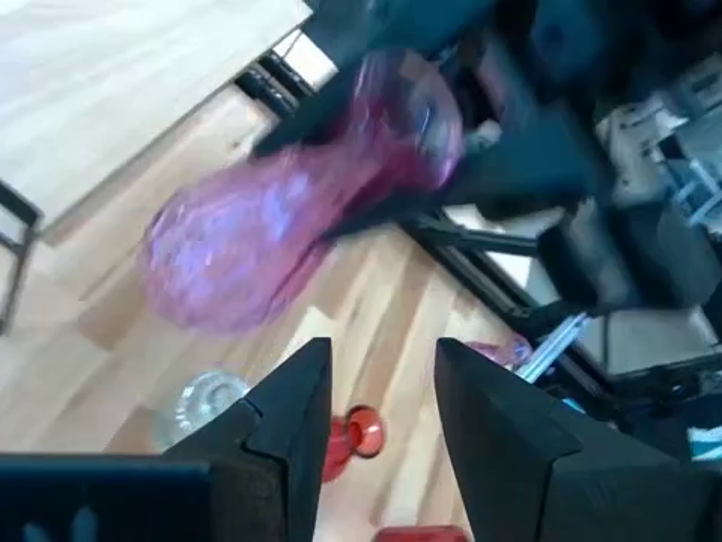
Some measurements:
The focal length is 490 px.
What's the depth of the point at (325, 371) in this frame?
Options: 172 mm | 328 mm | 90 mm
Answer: 90 mm
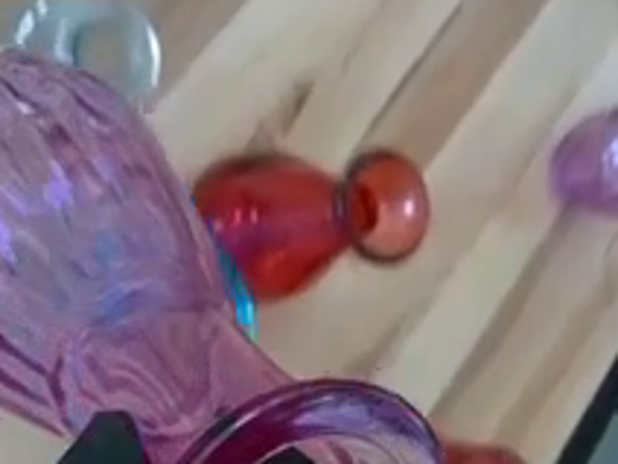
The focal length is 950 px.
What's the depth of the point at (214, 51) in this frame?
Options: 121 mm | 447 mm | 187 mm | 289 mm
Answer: 447 mm
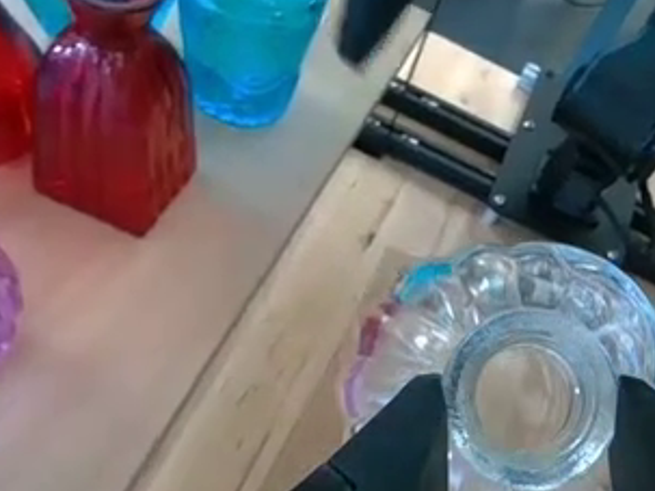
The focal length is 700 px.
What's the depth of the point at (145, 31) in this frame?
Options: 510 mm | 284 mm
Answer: 284 mm
